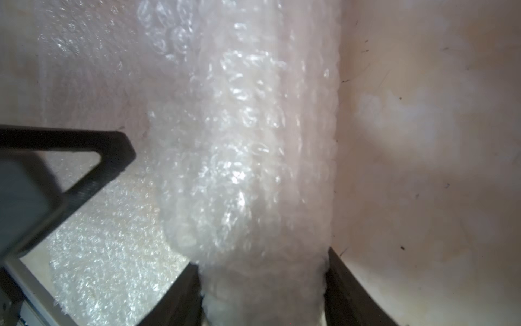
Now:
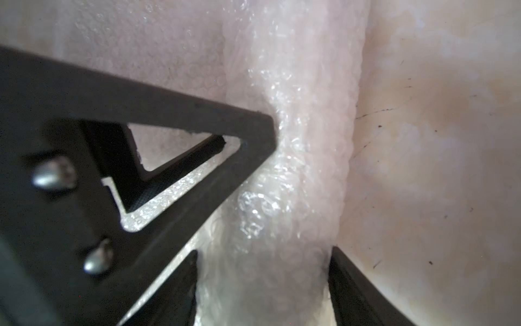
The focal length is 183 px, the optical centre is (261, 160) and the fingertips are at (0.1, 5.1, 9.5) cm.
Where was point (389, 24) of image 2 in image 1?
out of view
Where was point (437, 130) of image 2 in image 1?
[402, 97]
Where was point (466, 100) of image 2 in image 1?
[436, 55]
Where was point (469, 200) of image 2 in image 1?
[444, 175]
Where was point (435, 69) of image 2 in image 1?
[396, 24]
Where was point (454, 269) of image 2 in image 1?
[429, 253]
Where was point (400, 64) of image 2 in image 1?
[355, 25]
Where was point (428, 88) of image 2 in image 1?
[388, 48]
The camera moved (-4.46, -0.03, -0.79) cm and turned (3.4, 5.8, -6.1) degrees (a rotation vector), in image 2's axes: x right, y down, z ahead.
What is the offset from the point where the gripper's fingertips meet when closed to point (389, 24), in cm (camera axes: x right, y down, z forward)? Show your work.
Same point in image 1: out of view, so can't triangulate
Estimated depth ≈ 12.8 cm
Right of the camera ≈ 9.0 cm
Down from the camera ≈ -8.9 cm
From the fingertips = (right, down, depth) − fingertips = (9.0, -8.9, 12.8) − (0.1, 5.1, 9.5) = (8.9, -14.0, 3.3) cm
Is that point where the fingertips would close? no
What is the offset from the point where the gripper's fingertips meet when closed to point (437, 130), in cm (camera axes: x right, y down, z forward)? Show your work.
Same point in image 1: (402, 97)
Lens distortion: small
With the camera's turn undone = (402, 97) rotated by (-3.4, -5.8, 6.1) degrees = (377, 126)
Disparity in x = 377 − 437 = -60 px
Pixels from centre = 377 − 261 = 116 px
Depth = (focal length × move right − pixels from centre × move ahead) / disparity = (183 × (-4.46) − 116 × (-0.79)) / (-60) = (-816.18 − (-91.64)) / (-60) = -724.54 / (-60) = 12.1 cm
Right of the camera = (x − centre x) × depth / focal length = (437 − 261) × 12.1 / 183 = 11.6 cm
Down from the camera = (y − centre y) × depth / focal length = (130 − 160) × 12.1 / 183 = -2.0 cm
From the fingertips = (right, down, depth) − fingertips = (11.6, -2.0, 12.1) − (0.1, 5.1, 9.5) = (11.5, -7.1, 2.6) cm
Is that point where the fingertips would close? no
